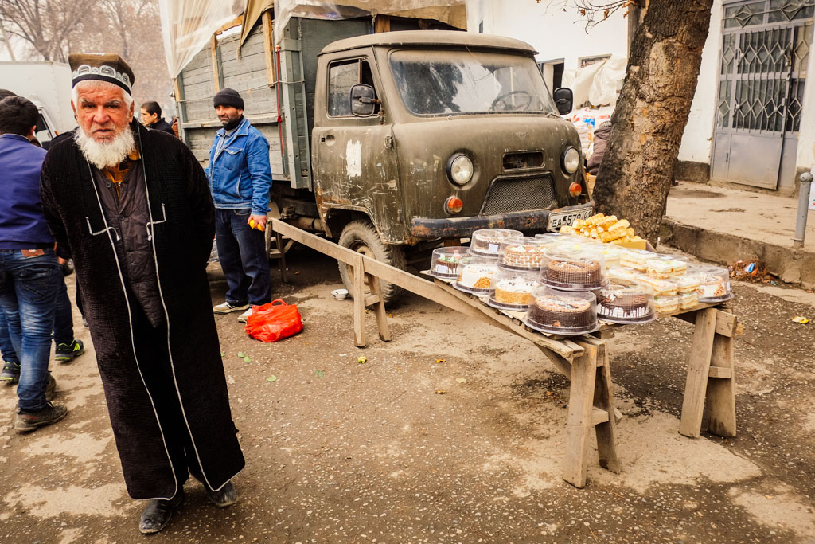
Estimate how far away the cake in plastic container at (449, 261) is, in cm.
350.8
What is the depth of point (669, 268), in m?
3.091
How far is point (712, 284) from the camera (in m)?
3.033
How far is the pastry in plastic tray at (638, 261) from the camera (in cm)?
329.2
